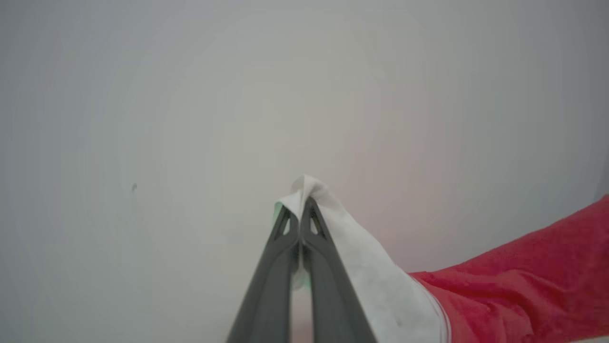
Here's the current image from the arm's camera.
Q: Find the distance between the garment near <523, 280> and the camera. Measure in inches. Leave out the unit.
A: 7.9
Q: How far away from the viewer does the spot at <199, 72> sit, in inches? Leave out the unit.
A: 10.8
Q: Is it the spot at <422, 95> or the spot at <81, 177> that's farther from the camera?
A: spot at <422, 95>
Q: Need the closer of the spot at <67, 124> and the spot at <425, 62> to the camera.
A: spot at <67, 124>
